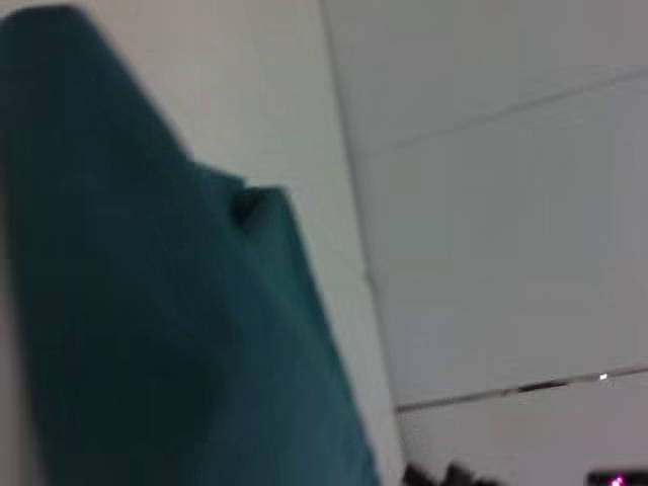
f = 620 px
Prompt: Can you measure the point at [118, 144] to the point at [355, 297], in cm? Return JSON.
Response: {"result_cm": 52.4}

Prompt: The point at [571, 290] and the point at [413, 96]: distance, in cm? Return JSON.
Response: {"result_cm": 35.4}

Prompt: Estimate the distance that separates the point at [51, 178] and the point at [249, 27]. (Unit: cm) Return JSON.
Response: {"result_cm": 41.3}

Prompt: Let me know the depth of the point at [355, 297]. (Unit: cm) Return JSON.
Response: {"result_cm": 75.3}

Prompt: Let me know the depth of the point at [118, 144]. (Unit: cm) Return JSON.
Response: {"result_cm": 25.6}

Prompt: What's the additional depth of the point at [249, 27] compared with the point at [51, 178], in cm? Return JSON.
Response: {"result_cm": 36.5}

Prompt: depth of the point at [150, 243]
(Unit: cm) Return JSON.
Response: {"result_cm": 24.7}

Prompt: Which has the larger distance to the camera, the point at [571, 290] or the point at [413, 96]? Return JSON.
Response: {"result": "point at [413, 96]"}

